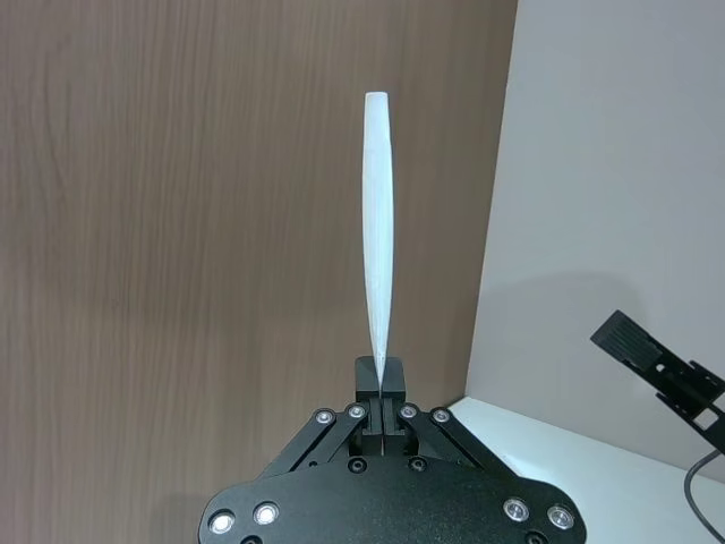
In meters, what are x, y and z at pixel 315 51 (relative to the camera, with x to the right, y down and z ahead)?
(-0.049, -0.214, 0.445)

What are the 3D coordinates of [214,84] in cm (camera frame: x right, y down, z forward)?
(-12.4, -15.0, 36.8)

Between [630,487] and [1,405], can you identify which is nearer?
[1,405]

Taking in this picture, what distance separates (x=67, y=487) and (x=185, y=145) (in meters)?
0.271

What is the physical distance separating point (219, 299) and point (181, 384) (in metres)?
0.080

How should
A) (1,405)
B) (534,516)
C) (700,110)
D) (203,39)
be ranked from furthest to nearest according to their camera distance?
(700,110) → (203,39) → (1,405) → (534,516)

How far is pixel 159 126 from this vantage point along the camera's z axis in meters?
0.345

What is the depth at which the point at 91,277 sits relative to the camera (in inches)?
12.64

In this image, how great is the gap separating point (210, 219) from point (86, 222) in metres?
0.096

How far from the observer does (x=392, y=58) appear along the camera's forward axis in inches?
21.10

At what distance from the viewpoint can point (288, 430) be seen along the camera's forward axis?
49.5 cm

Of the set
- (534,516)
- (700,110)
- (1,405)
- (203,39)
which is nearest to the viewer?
(534,516)

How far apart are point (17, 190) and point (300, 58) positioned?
0.268 metres

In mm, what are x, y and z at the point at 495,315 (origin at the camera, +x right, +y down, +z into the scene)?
(244, 94, 830)

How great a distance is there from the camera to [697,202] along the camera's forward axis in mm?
641

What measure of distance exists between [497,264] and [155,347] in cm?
62.1

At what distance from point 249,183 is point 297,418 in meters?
0.268

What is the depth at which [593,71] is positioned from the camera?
0.705m

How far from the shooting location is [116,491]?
13.77 inches

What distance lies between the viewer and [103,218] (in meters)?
0.325

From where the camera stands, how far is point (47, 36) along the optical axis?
287mm

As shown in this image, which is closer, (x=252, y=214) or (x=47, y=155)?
(x=47, y=155)

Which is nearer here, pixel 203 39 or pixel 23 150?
pixel 23 150
